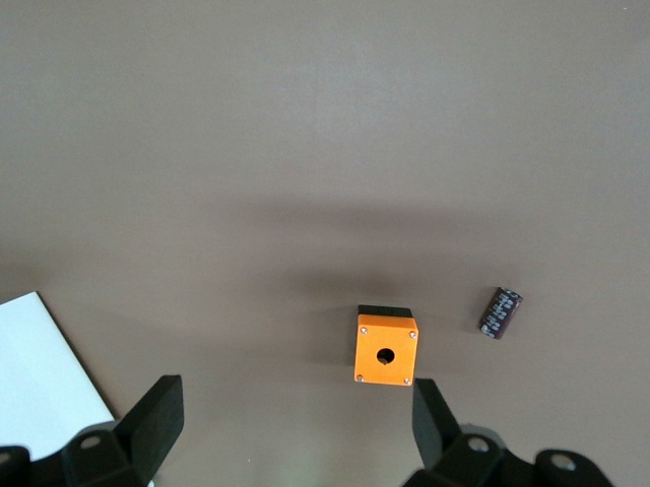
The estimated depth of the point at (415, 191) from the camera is 48.2 cm.
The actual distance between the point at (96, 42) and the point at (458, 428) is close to 55.5 cm.
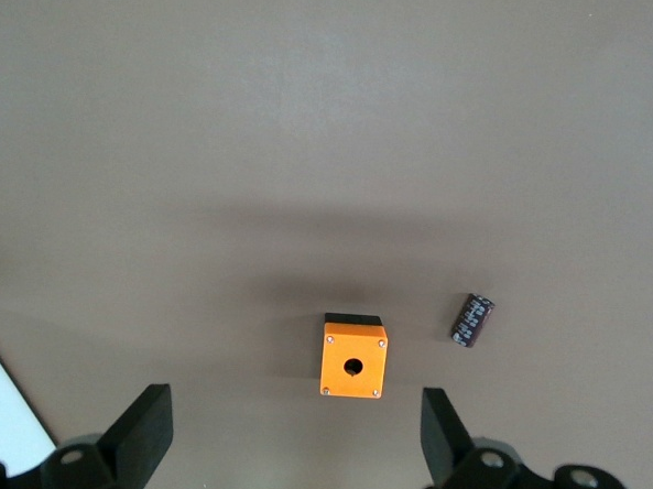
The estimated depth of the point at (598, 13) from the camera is 45.3 cm.
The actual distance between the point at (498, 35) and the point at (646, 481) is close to 63.5 cm.
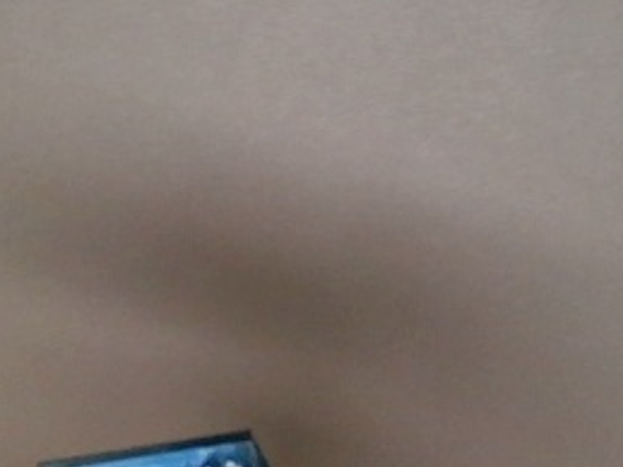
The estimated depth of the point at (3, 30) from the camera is 26.3 cm.
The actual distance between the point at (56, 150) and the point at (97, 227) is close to 2.5 cm.
